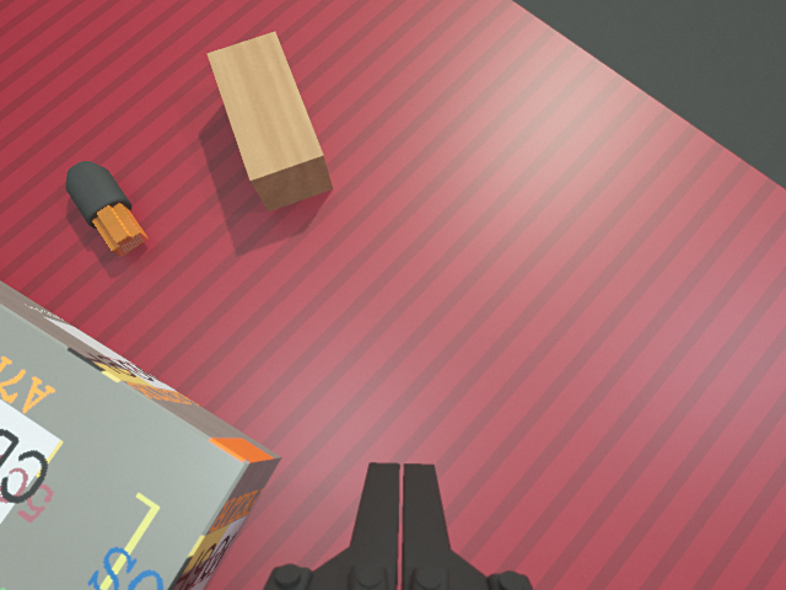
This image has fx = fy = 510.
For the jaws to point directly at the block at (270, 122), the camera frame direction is up.
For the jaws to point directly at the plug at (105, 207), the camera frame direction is up.
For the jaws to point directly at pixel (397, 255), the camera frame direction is up.
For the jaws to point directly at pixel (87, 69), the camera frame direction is up.
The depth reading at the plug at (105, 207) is 18 cm.
